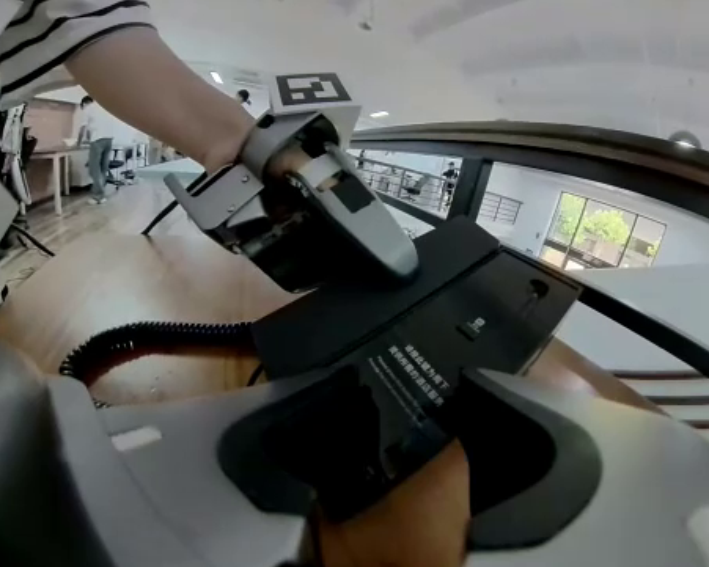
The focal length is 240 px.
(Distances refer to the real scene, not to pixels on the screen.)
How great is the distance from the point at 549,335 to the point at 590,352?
5.950 ft

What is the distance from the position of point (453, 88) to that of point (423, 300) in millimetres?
6336

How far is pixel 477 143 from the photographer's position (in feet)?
1.32

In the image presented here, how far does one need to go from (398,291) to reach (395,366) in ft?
0.17

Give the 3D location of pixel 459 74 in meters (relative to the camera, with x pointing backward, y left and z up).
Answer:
(-3.733, -2.112, 4.666)

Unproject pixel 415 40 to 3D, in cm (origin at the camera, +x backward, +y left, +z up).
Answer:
(-307.9, -89.9, 464.3)

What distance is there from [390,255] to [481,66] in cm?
558.5

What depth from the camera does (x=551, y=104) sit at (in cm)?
288.1

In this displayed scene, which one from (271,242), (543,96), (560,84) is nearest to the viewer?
(271,242)

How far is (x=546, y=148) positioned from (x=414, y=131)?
0.42 meters

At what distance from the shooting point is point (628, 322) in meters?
0.19

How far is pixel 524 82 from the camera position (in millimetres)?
2792

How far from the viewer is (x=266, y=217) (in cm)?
16.2

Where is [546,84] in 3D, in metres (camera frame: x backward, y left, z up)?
(-2.481, -3.292, 3.638)

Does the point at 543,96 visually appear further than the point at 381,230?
Yes

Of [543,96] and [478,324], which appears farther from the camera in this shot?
[543,96]

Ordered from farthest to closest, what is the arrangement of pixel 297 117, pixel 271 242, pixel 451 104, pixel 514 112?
pixel 451 104, pixel 514 112, pixel 271 242, pixel 297 117

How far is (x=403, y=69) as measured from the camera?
144.63 inches

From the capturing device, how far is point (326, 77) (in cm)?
16.0

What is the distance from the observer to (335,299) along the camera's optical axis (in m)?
0.16

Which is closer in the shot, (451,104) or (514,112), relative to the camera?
(514,112)

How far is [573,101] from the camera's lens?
241.2cm

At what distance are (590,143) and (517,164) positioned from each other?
14.0cm
